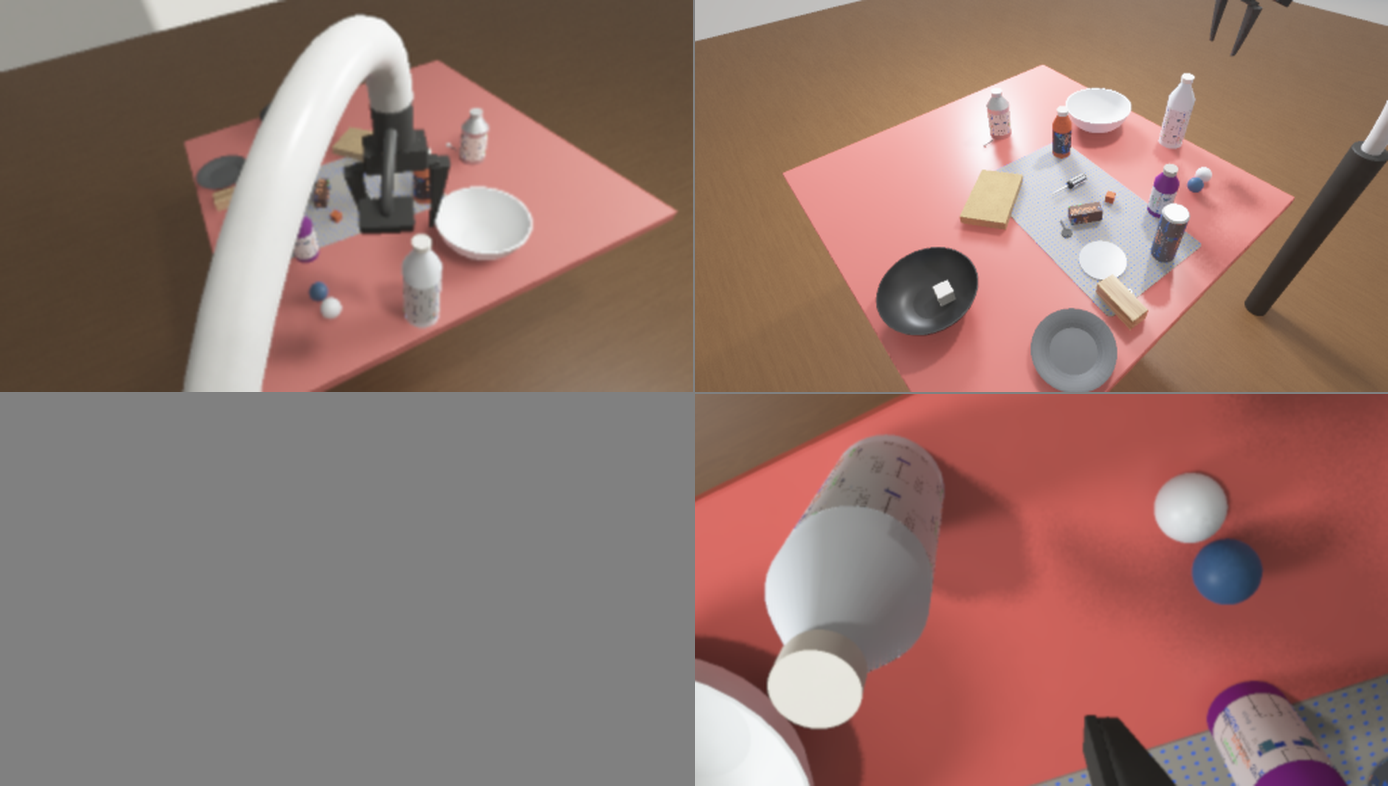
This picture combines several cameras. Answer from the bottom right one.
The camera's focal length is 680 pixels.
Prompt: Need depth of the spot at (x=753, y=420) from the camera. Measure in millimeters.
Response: 1156 millimeters.

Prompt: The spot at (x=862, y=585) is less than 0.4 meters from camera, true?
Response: Yep.

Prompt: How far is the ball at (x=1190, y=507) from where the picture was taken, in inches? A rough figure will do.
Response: 15 inches.

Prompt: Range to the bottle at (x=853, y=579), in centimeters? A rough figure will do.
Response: 24 centimeters.

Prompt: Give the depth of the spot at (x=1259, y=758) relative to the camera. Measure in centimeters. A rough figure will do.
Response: 42 centimeters.

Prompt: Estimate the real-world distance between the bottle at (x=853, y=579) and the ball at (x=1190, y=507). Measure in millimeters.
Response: 207 millimeters.

